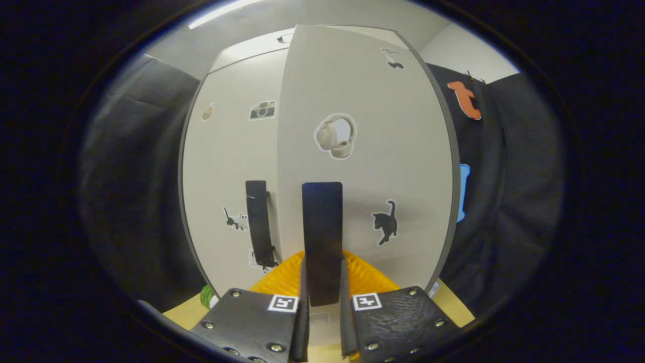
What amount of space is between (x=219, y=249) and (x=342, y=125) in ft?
0.939

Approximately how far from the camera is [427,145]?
0.176 metres

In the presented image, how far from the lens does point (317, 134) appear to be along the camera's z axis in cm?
18.0

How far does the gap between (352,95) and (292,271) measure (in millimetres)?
224

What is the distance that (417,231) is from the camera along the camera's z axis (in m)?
0.187

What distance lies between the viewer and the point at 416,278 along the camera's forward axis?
7.31 inches

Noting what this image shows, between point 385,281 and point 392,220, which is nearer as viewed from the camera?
point 385,281

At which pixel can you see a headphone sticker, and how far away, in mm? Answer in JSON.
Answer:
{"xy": [336, 135], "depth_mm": 179}

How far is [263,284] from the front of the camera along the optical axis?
0.085 m

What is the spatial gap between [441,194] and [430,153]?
0.067 meters

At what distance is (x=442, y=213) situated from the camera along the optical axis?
0.588ft

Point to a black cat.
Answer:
(385, 222)

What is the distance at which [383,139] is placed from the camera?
6.91 inches

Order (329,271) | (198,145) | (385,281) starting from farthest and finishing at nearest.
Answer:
(198,145) → (329,271) → (385,281)

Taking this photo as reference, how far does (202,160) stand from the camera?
0.205 meters

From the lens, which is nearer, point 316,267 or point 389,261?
point 316,267

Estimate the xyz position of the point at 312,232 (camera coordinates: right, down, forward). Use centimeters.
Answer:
(-0.9, 4.4, 12.8)

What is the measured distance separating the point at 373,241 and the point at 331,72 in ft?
0.867

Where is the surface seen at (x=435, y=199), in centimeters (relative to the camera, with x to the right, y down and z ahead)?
(15.5, 2.2, 18.3)
